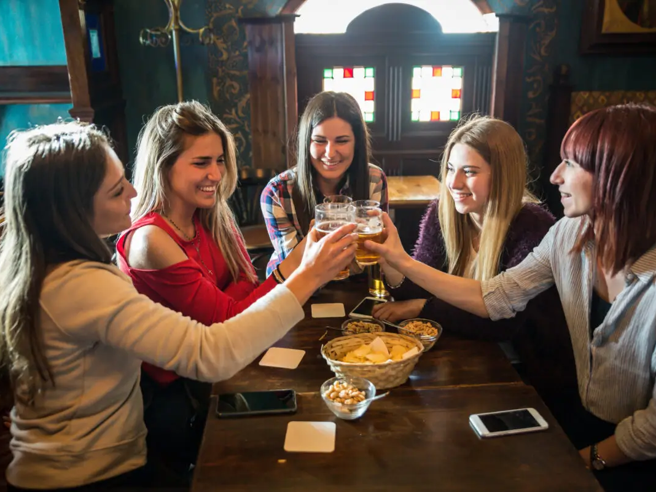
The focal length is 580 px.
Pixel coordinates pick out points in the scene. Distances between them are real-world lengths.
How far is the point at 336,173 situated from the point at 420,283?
31.3 inches

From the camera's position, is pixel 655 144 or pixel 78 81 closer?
pixel 655 144

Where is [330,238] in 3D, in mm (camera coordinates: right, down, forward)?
(5, -18, 1393)

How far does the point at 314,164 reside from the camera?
2434 millimetres

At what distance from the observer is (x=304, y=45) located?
187 inches

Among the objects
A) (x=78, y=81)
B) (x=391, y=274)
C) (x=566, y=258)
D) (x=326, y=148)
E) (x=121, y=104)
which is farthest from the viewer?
(x=121, y=104)

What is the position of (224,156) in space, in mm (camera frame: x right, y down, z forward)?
(-350, -303, 1965)

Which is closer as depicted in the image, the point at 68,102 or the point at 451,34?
the point at 68,102

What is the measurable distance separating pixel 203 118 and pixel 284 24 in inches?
116

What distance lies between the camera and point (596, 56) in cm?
475

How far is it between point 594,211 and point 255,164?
141 inches

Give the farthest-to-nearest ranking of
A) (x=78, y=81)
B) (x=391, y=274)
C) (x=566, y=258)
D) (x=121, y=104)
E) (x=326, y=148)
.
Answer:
(x=121, y=104) > (x=78, y=81) > (x=326, y=148) > (x=391, y=274) > (x=566, y=258)

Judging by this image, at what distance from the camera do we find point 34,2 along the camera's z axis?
13.4 feet

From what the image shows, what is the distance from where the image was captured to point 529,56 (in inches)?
187

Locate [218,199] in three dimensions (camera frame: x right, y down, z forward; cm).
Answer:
(-38, -16, 202)

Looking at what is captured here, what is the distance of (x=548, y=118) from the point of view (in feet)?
16.1

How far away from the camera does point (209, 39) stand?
4175 millimetres

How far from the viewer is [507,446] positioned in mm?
1172

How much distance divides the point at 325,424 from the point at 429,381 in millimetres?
312

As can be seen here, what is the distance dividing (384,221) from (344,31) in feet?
11.5

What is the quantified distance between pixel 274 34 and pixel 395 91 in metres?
1.12

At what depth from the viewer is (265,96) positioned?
15.2 feet

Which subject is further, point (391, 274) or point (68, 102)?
point (68, 102)
